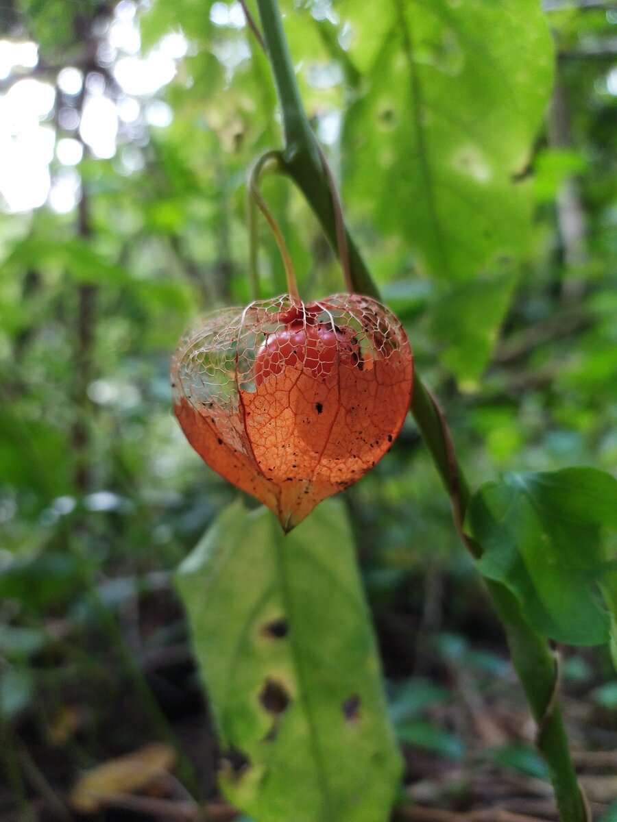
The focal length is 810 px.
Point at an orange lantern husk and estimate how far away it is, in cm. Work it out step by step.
Location: (295, 395)
Edges: (181, 425), (411, 366)
Size in pixels = √((411 - 181)² + (425 - 366)²) = 237 px
Real size ≈ 3.9 cm
Depth = focal length × real size / size in pixels = 810 × 3.9 / 237 = 13.3 cm
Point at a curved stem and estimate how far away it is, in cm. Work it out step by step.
Location: (258, 201)
Edges: (262, 155), (293, 297)
Size in pixels = √((293 - 262)² + (297 - 155)²) = 145 px
Real size ≈ 2.6 cm
Depth = focal length × real size / size in pixels = 810 × 2.6 / 145 = 14.5 cm
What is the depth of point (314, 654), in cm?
20.4
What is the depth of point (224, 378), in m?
0.140
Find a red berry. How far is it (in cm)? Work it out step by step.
Location: (306, 350)
Edges: (255, 357), (357, 342)
Size in pixels = √((357 - 255)² + (357 - 342)²) = 103 px
Real size ≈ 1.7 cm
Depth = focal length × real size / size in pixels = 810 × 1.7 / 103 = 13.4 cm
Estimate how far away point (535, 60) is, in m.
0.172
